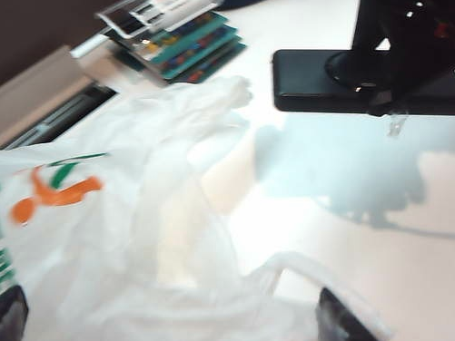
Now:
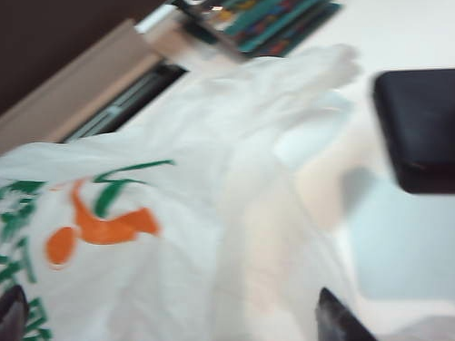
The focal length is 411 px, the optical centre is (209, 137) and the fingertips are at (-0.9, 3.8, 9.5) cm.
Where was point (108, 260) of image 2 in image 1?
[62, 215]
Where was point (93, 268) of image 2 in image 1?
[51, 222]
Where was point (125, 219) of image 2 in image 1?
[76, 188]
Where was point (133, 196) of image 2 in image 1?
[82, 171]
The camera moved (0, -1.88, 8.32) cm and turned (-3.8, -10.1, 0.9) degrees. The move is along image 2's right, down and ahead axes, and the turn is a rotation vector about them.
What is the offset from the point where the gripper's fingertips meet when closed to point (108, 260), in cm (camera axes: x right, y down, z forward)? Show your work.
Same point in image 1: (62, 215)
Lens distortion: small
Without the rotation = (62, 215) rotated by (3.8, 10.1, -0.9) degrees = (142, 186)
Disparity in y = 186 - 260 = -74 px
Pixels from centre = 186 - 137 = 49 px
Depth = (focal length * move down - pixels from centre * move ahead) / disparity = (411 * (-1.88) - 49 * 8.32) / (-74) = (-772.68 - 407.68) / (-74) = -1180.36 / (-74) = 16.0 cm
Right of the camera = (x - centre x) * depth / focal length = (108 - 209) * 16.0 / 411 = -3.9 cm
Down from the camera = (y - centre y) * depth / focal length = (260 - 137) * 16.0 / 411 = 4.8 cm
Offset = (right, down, depth) - fingertips = (-3.9, 4.8, 16.0) - (-0.9, 3.8, 9.5) = (-3.0, 1.0, 6.5) cm
Between the fingers? no
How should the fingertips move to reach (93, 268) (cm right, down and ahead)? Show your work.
Same point in image 1: (51, 222)
Lens distortion: small
Without the rotation = (51, 222) rotated by (3.8, 10.1, -0.9) degrees = (132, 192)
Disparity in y = 192 - 268 = -76 px
Pixels from centre = 192 - 137 = 55 px
Depth = (focal length * move down - pixels from centre * move ahead) / disparity = (411 * (-1.88) - 55 * 8.32) / (-76) = (-772.68 - 457.6) / (-76) = -1230.28 / (-76) = 16.2 cm
Right of the camera = (x - centre x) * depth / focal length = (93 - 209) * 16.2 / 411 = -4.6 cm
Down from the camera = (y - centre y) * depth / focal length = (268 - 137) * 16.2 / 411 = 5.2 cm
Offset = (right, down, depth) - fingertips = (-4.6, 5.2, 16.2) - (-0.9, 3.8, 9.5) = (-3.7, 1.4, 6.7) cm
Between the fingers? no
